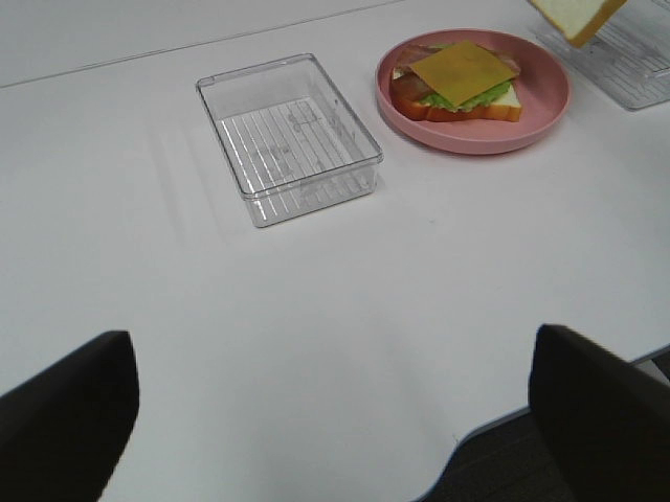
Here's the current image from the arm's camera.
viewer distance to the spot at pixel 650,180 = 19.8 inches
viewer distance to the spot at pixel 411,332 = 15.7 inches
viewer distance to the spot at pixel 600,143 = 21.2 inches
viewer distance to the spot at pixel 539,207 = 19.0 inches
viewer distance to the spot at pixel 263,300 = 16.6 inches
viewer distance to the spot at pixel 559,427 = 4.3 inches
